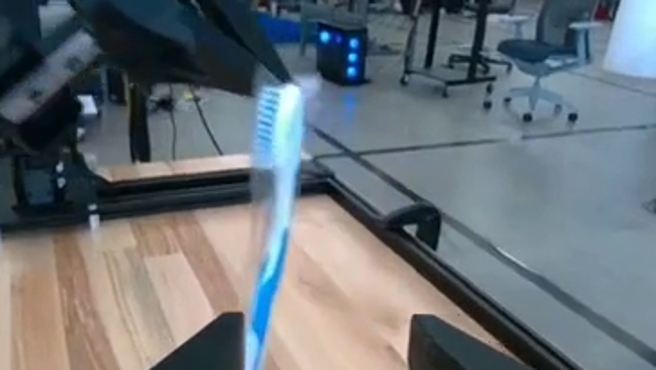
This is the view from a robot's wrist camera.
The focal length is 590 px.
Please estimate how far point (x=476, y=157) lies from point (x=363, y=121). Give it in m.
0.905 m
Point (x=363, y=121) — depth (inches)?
170.1 in
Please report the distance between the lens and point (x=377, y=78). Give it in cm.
554.0 cm
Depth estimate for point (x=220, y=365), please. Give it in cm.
7.9 cm
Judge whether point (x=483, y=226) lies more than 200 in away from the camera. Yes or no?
No
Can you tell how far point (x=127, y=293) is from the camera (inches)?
21.3 in
